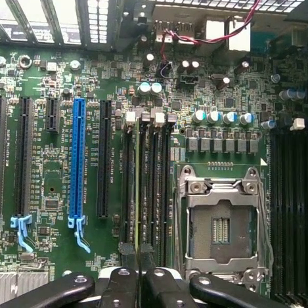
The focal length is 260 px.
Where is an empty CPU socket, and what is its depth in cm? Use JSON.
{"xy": [219, 222], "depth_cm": 21.0}
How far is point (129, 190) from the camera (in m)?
0.20
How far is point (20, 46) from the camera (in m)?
0.21
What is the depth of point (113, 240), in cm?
20.4
